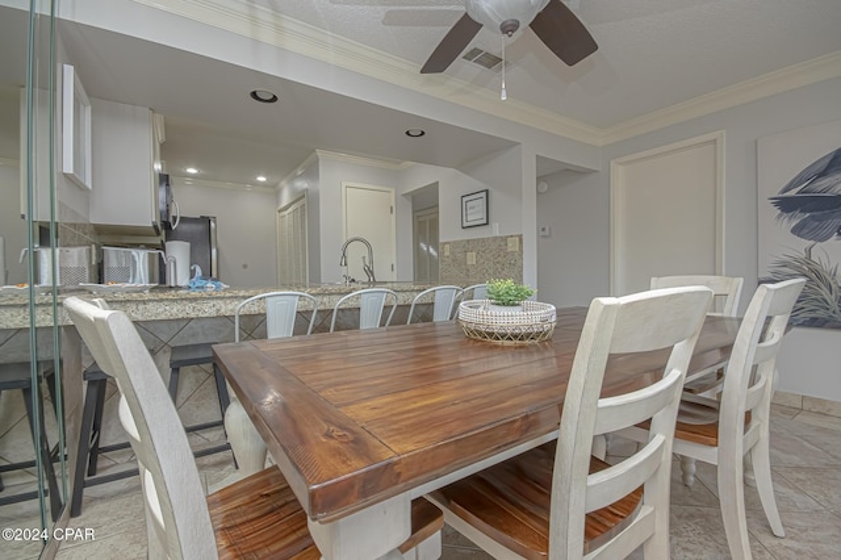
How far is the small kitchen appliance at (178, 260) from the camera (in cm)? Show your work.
Edges: (177, 240), (177, 286)
Real size ≈ 33.6 cm
Size in pixels = 286 - 240 = 46 px
Focal length ≈ 360 px
Depth = focal length * real size / size in pixels = 360 * 33.6 / 46 = 263.0 cm
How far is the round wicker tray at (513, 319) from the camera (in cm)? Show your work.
Edges: (457, 320), (557, 321)
Real size ≈ 33.3 cm
Size in pixels = sqrt((557 - 457)^2 + (321 - 320)^2) = 100 px
Depth = focal length * real size / size in pixels = 360 * 33.3 / 100 = 119.9 cm
